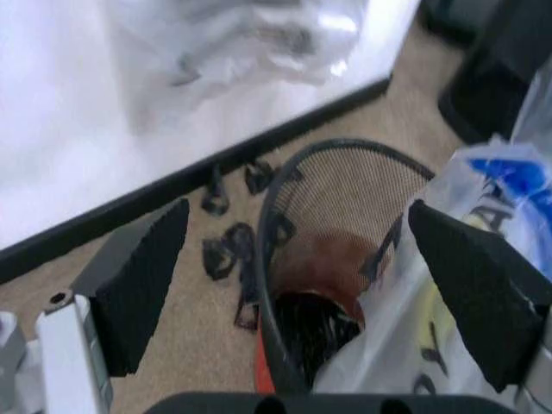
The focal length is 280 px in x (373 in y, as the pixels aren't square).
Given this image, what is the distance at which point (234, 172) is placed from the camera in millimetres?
590

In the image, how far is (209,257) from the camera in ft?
1.628

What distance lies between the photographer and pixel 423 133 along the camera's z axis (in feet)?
2.519

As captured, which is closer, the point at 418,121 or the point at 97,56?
the point at 97,56

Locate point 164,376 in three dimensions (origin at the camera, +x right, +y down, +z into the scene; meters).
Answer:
(-0.163, 0.183, 0.404)

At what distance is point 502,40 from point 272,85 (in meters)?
0.576

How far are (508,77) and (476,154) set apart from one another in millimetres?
599

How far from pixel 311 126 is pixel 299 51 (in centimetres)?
27.1

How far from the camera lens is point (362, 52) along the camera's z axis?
0.628 m

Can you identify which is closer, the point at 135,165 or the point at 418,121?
the point at 135,165

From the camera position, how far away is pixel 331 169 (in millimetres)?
317

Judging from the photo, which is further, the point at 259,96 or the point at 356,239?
the point at 259,96

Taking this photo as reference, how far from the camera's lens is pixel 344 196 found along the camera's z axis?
346mm

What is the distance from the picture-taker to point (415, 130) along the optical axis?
76.4cm

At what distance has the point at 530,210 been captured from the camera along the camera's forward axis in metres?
0.233

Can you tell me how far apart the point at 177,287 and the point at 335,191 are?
29.1cm

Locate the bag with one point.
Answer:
(404, 344)

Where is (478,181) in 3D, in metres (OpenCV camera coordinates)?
(0.169, -0.017, 0.232)
